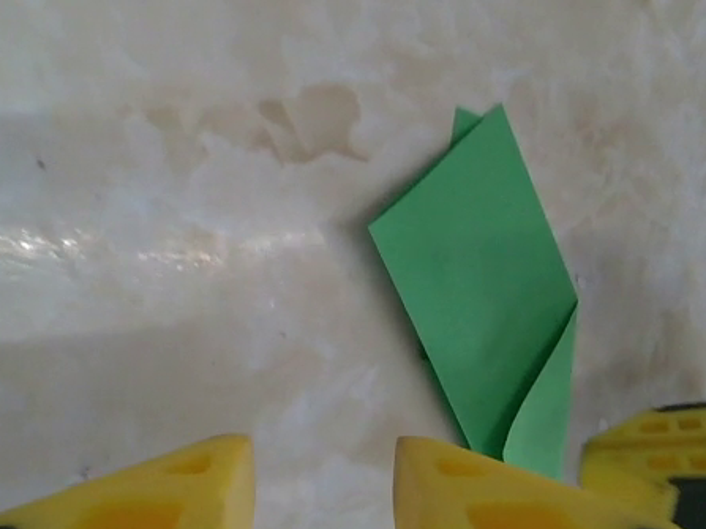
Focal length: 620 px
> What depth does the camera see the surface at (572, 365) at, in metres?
The camera is separated from the surface at (572, 365) by 0.29 m.
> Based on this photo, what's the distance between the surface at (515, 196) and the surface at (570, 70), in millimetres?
The surface at (570, 70) lies at a distance from the surface at (515, 196) of about 72 mm.
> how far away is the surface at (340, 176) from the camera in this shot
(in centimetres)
The surface at (340, 176) has a depth from the camera of 21 cm.
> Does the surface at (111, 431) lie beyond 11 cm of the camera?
yes
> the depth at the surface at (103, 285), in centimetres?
The distance from the camera to the surface at (103, 285) is 17 cm.
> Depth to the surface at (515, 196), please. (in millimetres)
Measured from the camera, the surface at (515, 196) is 264 mm away.
